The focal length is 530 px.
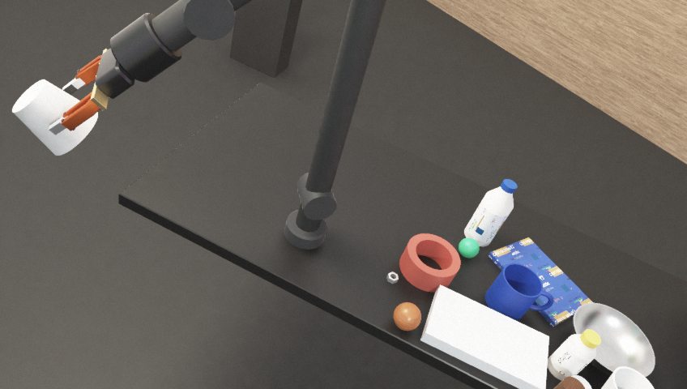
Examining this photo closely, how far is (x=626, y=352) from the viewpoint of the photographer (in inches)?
40.68

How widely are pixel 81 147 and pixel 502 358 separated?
1.884 meters

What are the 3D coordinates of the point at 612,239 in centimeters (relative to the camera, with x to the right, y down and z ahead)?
(135.2, 22.6, 265.4)

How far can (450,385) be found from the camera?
5.883 feet

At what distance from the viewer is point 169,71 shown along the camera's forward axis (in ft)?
8.870

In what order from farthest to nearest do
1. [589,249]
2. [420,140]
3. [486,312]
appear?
1. [420,140]
2. [589,249]
3. [486,312]

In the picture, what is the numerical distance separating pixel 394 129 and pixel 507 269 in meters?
1.894

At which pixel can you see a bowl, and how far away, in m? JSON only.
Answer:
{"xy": [615, 339], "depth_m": 1.053}

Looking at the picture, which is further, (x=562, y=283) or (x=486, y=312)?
(x=562, y=283)

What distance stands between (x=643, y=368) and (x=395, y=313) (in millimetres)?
487

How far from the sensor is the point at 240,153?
1179mm

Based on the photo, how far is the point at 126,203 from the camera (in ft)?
3.317

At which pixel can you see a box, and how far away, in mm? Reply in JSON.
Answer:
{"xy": [487, 339], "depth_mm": 944}

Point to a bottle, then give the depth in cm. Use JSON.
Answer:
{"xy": [491, 213], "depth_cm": 110.3}

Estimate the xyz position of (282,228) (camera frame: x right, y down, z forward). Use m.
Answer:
(-0.121, 0.068, 1.046)

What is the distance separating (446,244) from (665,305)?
54.5cm

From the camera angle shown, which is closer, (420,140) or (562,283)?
(562,283)

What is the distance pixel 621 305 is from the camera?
114.4cm

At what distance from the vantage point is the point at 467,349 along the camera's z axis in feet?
3.009

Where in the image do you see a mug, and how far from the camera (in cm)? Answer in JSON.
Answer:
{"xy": [513, 300], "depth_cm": 99.0}

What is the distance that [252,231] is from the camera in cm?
102.1
